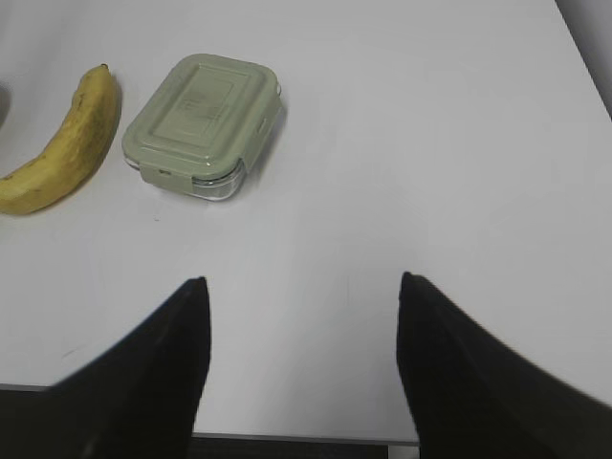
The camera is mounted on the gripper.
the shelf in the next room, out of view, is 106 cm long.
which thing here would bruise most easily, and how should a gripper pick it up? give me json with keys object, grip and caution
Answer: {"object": "banana", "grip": "close gently across the middle, from both sides", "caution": "use light force so it doesn't get squashed"}
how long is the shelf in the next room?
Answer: 106 cm
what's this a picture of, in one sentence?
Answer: a robot gripper's view of a white table with a banana and a pale green lidded container on it.
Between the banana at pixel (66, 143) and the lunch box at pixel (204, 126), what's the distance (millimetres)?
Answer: 125 millimetres.
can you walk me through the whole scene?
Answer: a pale green lidded container sits on a white tabletop, with a yellow banana to its left. most of the rest of the surface is empty, apart from a bit of something grey cut off at the left edge. two dark gripper fingers poke in from the bottom.
